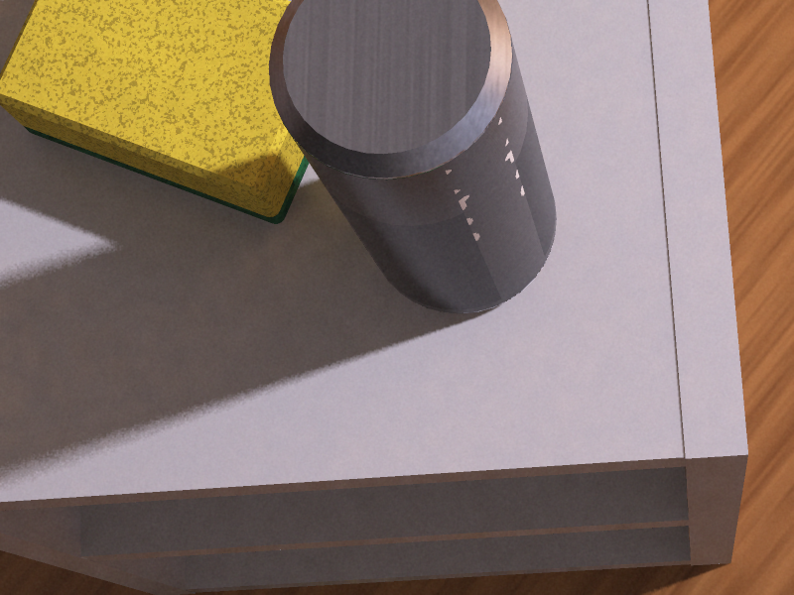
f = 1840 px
(1) How far from the spot at pixel (529, 563) is the can @ (421, 141)? (in inches) No need to be exact.
Solution: 16 inches
(2) I'd like the distance from the camera to the spot at pixel (18, 3). (in inches) No need to be exact.
Solution: 22 inches
(3) Between the spot at pixel (654, 247) and the spot at pixel (549, 492), what's the distance? (in inches) No need to be exact.
Solution: 6 inches
(4) Of the spot at pixel (549, 492) and the can @ (421, 141), which has the smaller depth?
Solution: the can @ (421, 141)
(5) What depth does the camera see the spot at pixel (665, 579) at? (in inches) No need to be exact.
Solution: 31 inches
(6) Give me the depth of the spot at pixel (529, 563). (in inches) No need to be exact.
Solution: 30 inches
(7) The spot at pixel (459, 585) is how far from the camera? (in inches) No need to be exact.
Solution: 31 inches
(8) How far does the camera sit from the spot at pixel (616, 535)? (in inches) No need to be exact.
Solution: 30 inches
